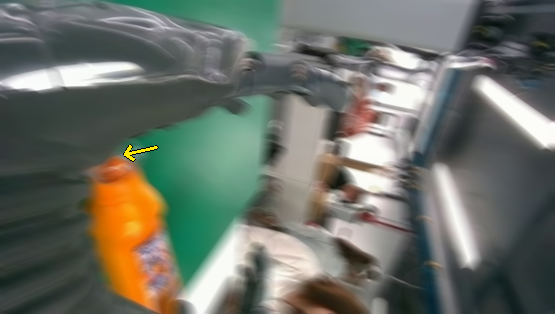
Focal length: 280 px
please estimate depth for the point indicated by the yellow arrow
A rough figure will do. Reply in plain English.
I'd estimate 30 cm.
